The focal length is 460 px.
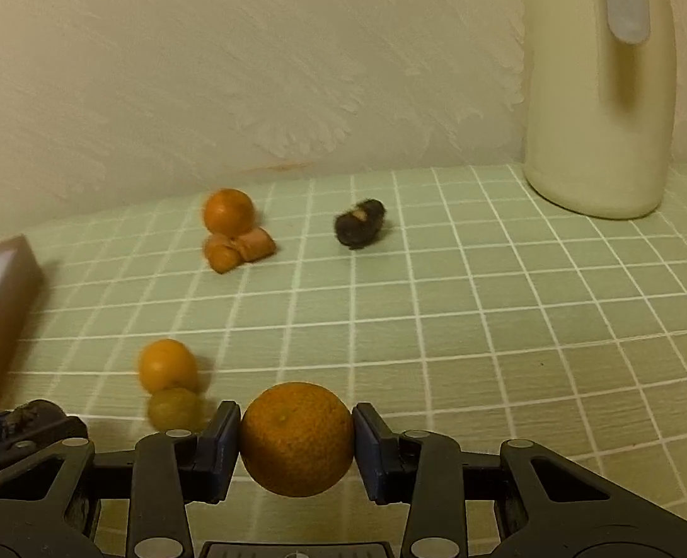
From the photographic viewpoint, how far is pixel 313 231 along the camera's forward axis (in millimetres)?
367

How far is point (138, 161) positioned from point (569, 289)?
427mm

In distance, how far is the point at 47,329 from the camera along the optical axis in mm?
304

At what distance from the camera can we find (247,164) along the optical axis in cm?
46.7

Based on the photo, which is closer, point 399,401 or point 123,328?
point 399,401

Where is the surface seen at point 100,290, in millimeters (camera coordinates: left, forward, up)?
(191, 339, -8)

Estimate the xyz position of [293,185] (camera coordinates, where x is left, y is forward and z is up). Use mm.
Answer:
(46, 440, 88)

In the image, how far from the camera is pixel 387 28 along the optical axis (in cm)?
38.6

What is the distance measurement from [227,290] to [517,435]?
20.8 cm

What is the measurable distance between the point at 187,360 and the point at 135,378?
0.170ft

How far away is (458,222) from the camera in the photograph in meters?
0.353

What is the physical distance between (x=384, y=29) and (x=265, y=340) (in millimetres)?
300

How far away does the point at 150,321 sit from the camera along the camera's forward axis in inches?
11.75

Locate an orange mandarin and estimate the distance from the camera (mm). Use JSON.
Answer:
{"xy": [298, 439], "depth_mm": 118}

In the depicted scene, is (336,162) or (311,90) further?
(336,162)

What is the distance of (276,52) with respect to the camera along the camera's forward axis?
1.314 ft

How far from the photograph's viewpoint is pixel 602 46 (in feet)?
0.849

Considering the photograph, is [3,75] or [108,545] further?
[3,75]
